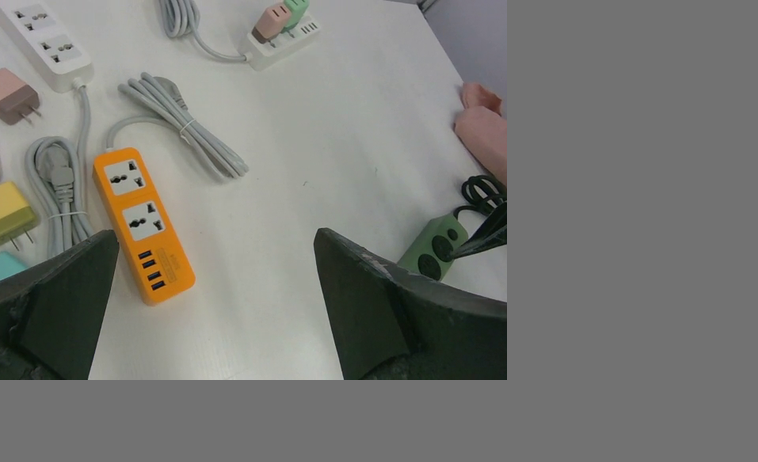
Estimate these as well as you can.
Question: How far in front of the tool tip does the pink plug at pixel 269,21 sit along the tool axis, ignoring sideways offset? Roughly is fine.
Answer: 40 centimetres

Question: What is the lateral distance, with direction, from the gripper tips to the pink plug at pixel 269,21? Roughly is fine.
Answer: 7 centimetres right

